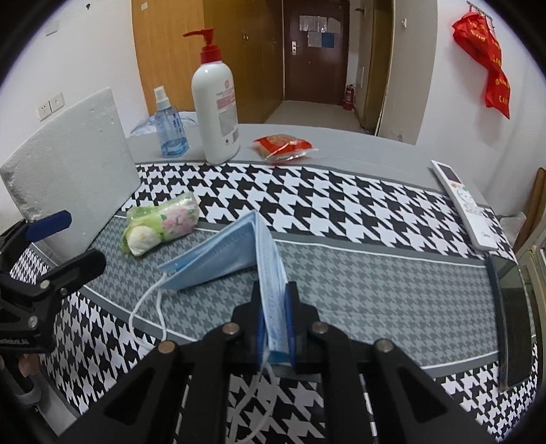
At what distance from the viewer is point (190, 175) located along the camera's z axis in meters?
0.281

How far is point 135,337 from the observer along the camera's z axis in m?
0.126

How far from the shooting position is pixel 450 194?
0.228 metres

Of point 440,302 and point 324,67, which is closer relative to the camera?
point 440,302

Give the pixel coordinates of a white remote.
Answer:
[463, 201]

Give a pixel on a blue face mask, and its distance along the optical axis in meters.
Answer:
(235, 253), 0.150 meters

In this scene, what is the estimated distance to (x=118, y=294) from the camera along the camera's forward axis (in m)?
0.152

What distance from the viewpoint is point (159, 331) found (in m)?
0.132

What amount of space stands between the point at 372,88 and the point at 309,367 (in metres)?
2.766

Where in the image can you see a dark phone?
(512,316)

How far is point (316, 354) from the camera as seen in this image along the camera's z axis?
0.063 metres

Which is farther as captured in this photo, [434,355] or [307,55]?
[307,55]

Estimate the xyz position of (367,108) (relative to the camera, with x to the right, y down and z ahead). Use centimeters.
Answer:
(115.8, -142.2, 216.3)

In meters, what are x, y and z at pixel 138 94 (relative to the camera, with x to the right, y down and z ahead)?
(-0.988, -0.957, 1.105)

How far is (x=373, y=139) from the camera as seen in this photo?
0.356m

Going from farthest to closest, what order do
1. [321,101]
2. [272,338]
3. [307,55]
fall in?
[321,101] → [307,55] → [272,338]

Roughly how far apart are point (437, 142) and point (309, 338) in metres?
1.365

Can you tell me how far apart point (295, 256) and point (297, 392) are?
4.38 inches

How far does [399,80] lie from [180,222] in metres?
1.730

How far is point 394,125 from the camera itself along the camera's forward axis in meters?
1.310
